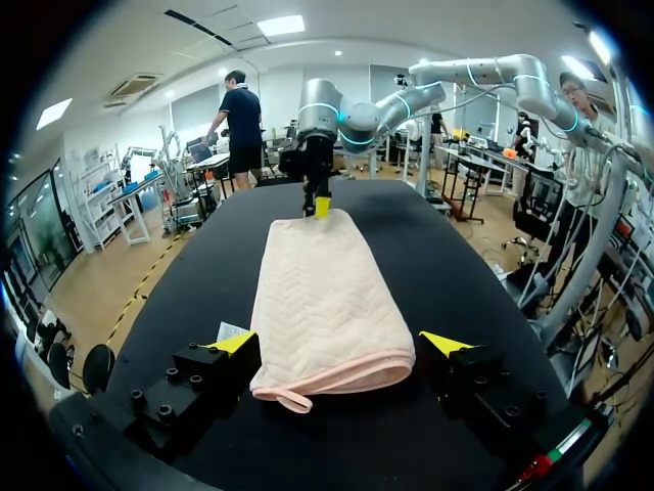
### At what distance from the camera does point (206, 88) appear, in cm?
282.2 cm

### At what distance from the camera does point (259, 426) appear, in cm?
16.0 cm

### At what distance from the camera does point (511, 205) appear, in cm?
257.2 cm

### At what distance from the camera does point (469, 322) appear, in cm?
25.9 cm

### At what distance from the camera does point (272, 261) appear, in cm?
33.6 cm

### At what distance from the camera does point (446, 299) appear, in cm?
30.0 cm

